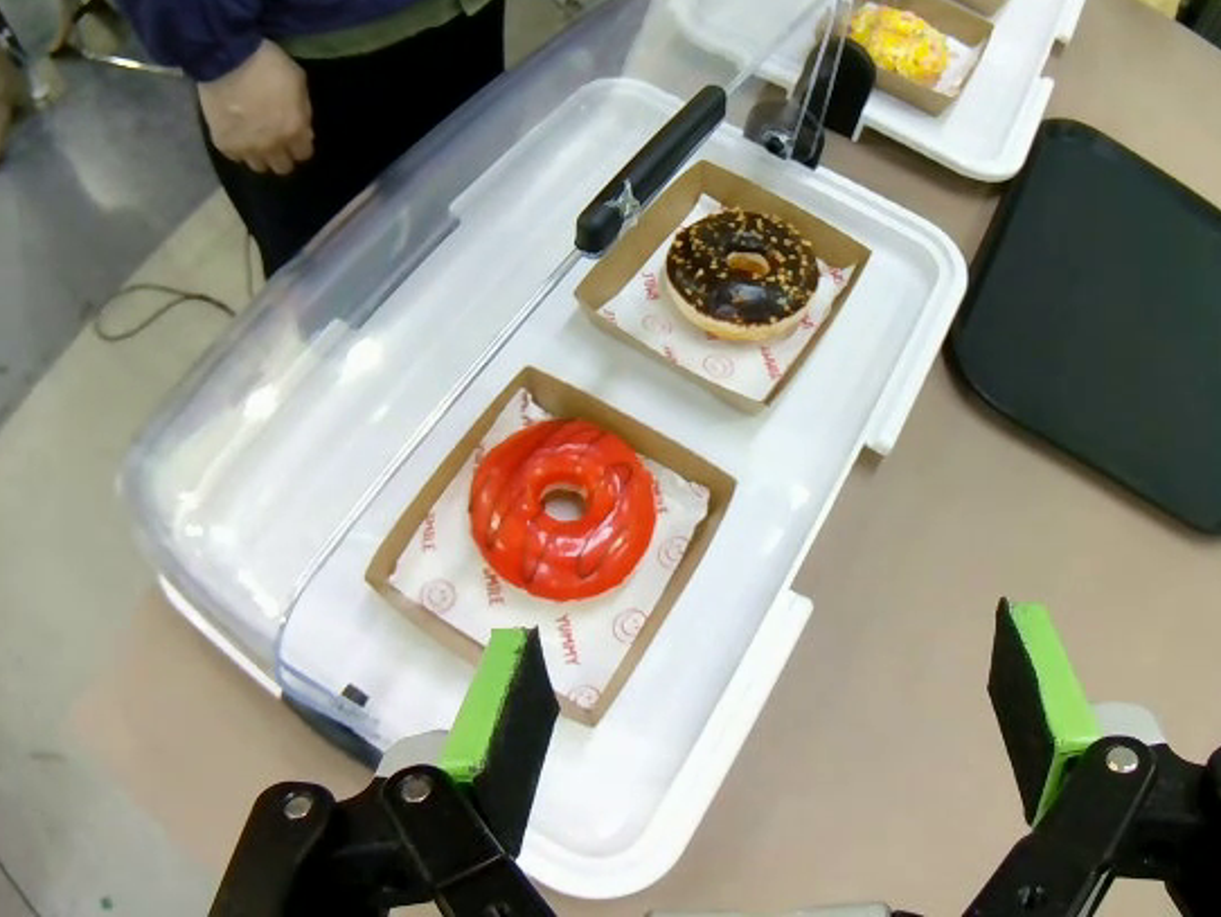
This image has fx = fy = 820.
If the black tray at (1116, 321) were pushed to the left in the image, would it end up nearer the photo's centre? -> yes
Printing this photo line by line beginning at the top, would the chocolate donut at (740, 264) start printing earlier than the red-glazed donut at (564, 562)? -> yes
